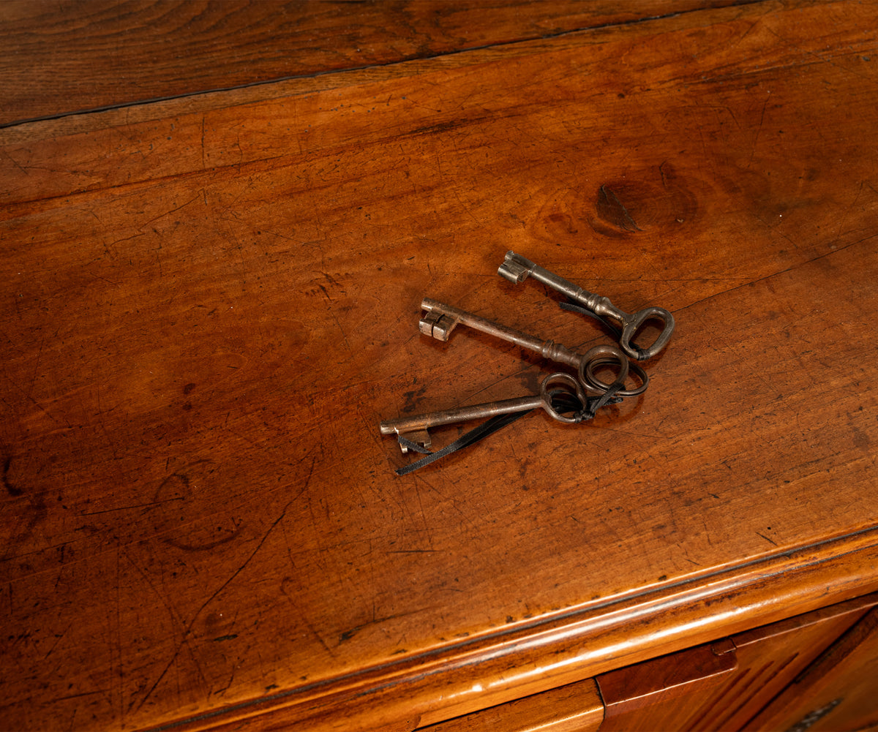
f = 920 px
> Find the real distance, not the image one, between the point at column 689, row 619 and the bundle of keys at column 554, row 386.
roughly 9.7 cm
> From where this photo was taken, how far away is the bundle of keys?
Maybe 35.3 cm.
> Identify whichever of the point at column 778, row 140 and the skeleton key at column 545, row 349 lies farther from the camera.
My answer is the point at column 778, row 140.
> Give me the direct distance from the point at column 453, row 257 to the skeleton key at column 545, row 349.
~6.3 cm
